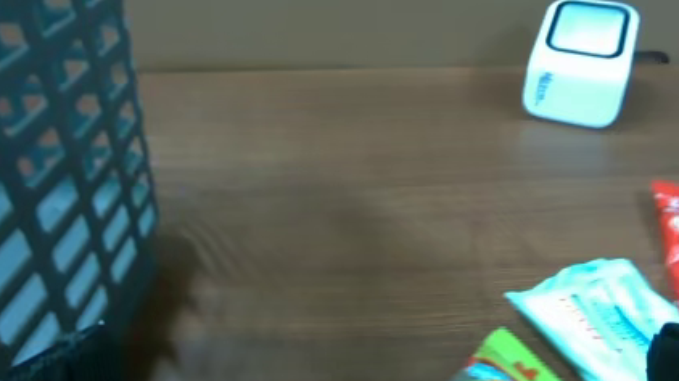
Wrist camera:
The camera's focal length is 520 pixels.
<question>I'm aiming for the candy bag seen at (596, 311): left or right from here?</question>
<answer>right</answer>
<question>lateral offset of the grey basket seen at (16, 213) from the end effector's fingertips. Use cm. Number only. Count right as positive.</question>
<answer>-13.7</answer>
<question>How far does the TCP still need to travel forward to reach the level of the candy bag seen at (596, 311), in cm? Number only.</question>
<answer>15.1</answer>
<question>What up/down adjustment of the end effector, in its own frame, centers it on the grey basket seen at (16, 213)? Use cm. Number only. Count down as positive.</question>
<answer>2.6</answer>
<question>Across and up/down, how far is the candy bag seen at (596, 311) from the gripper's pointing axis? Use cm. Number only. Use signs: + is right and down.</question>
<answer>11.1, 12.2</answer>
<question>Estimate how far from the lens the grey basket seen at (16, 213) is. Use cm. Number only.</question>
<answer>18.9</answer>
